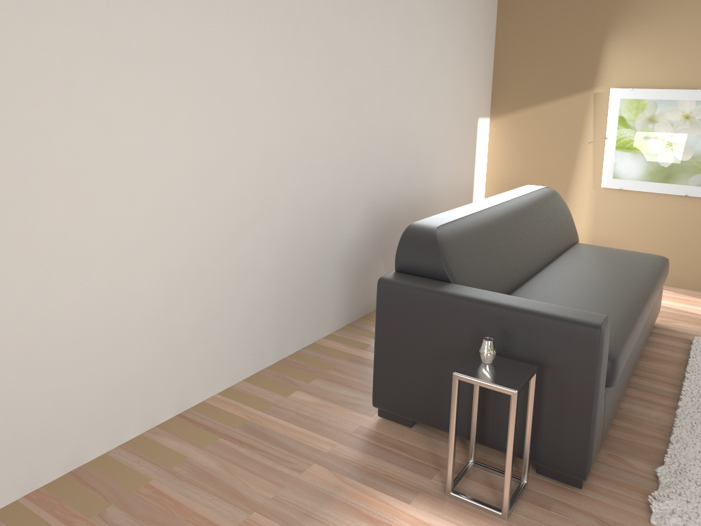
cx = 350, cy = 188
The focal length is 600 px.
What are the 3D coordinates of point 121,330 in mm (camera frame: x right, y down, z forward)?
(-895, 555, 2355)

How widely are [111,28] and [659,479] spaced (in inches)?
104

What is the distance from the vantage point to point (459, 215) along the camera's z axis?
3.01 metres

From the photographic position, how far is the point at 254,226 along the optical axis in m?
2.94

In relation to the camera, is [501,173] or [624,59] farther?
[501,173]

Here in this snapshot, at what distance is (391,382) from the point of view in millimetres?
2575

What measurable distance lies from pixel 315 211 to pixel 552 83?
9.33 ft

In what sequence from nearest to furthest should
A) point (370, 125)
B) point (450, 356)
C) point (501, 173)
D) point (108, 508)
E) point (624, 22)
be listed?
point (108, 508) < point (450, 356) < point (370, 125) < point (624, 22) < point (501, 173)

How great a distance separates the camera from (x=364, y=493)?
216 centimetres

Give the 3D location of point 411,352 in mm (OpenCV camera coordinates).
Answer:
(252, 682, 2508)

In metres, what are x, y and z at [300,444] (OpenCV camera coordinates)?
(-0.20, 1.04, 2.45)

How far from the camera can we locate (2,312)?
1.96 meters

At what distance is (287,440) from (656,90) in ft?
12.8

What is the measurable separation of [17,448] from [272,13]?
6.75ft

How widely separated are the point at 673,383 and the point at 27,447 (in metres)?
2.99

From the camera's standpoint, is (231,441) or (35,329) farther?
(231,441)

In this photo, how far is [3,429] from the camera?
6.57 feet

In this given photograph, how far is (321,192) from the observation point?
3392 millimetres

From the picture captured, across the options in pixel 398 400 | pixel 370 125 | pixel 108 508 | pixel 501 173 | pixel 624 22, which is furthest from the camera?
pixel 501 173

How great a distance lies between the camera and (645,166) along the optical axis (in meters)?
4.82

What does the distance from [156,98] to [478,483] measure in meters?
1.91

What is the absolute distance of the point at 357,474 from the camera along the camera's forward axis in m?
2.28

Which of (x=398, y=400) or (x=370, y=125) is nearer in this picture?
(x=398, y=400)
